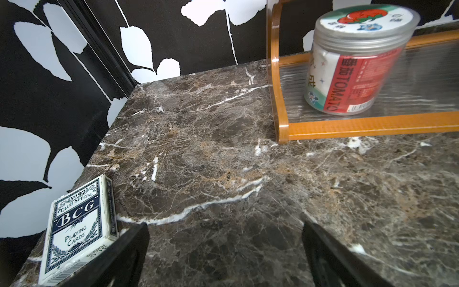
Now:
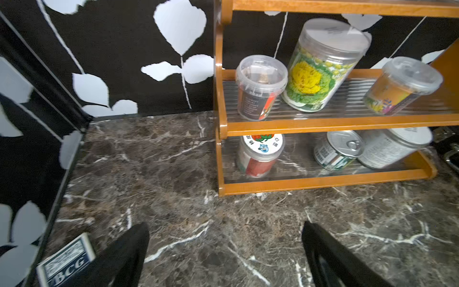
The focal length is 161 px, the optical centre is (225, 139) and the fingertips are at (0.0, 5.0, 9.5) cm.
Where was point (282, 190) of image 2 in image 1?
[410, 130]
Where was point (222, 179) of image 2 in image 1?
[285, 115]
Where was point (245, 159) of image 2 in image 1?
[326, 70]
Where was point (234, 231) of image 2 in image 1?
[310, 196]
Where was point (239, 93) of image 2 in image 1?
out of view
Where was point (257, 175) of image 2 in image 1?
[348, 111]
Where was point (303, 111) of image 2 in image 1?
out of view
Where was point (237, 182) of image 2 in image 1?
[310, 121]
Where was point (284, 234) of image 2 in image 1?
[431, 213]
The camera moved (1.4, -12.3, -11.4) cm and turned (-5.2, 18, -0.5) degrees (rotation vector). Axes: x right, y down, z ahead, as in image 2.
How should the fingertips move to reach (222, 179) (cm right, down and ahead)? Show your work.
Match in image 1: (285, 115)
Lens distortion: small
Corrected for the turn = (285, 115) rotated by (5.2, -18, 0.5) degrees = (233, 102)
Disparity in y = 102 - 179 = -77 px
Pixels from centre = 102 - 139 = -37 px
Depth = (focal length * move down - pixels from centre * move ahead) / disparity = (161 * (-12.3) - (-37) * (-11.4)) / (-77) = (-1980.3 - 421.8) / (-77) = -2402.1 / (-77) = 31.2 cm
Right of the camera ~ -0.5 cm
Down from the camera ~ 7.3 cm
From the fingertips = (right, down, depth) - fingertips = (-0.5, 7.3, 31.2) - (0.0, 5.0, 9.5) = (-0.5, 2.3, 21.7) cm
Between the fingers? no
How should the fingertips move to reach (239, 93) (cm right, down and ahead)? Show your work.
Match in image 1: out of view, so can't triangulate
Depth ~ 23.5 cm
Right of the camera ~ 2.1 cm
Down from the camera ~ -6.2 cm
From the fingertips = (right, down, depth) - fingertips = (2.1, -6.2, 23.5) - (0.0, 5.0, 9.5) = (2.1, -11.2, 14.0) cm
Between the fingers? no
